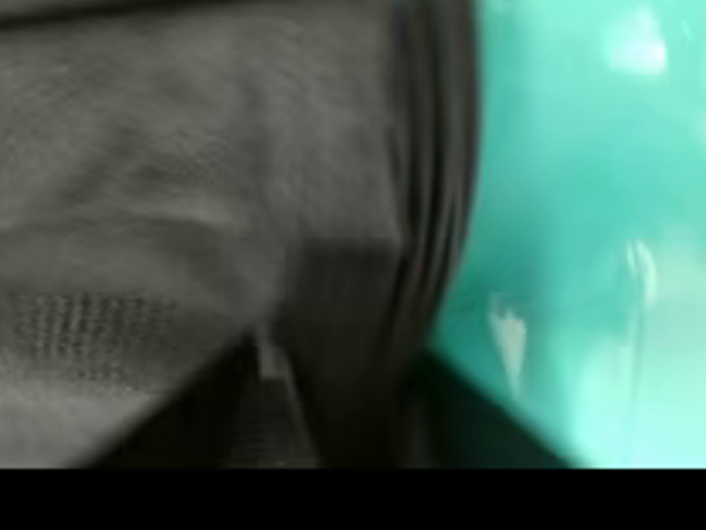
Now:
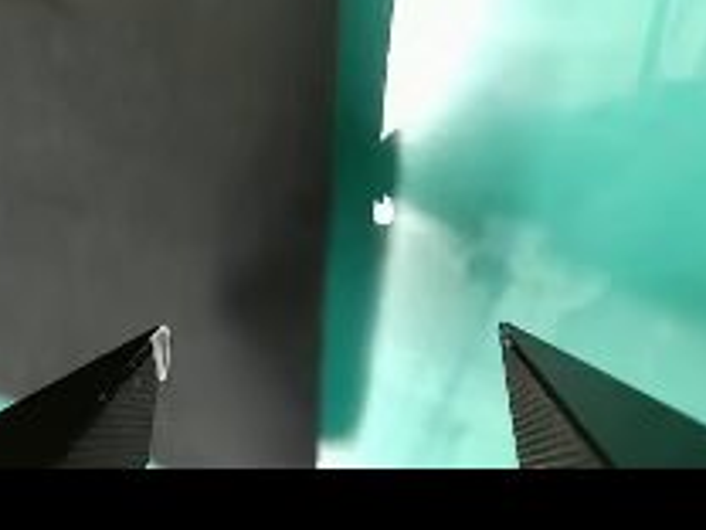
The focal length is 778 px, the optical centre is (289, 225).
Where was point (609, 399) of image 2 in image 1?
on the gripper
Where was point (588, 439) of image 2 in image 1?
on the gripper
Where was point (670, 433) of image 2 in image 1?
on the gripper
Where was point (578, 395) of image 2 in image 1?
on the gripper
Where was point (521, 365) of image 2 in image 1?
on the gripper
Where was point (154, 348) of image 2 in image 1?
on the gripper
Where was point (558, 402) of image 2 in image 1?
on the gripper
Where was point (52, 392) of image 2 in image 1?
on the gripper
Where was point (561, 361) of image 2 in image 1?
on the gripper
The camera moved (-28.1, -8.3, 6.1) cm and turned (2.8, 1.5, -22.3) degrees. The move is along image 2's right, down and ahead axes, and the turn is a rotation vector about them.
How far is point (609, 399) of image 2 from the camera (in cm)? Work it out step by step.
Same point in image 1: it moves with the camera, so can't triangulate
Estimated depth ≈ 12.6 cm
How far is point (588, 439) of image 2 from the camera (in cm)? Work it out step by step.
Same point in image 1: it moves with the camera, so can't triangulate
Estimated depth ≈ 12.3 cm
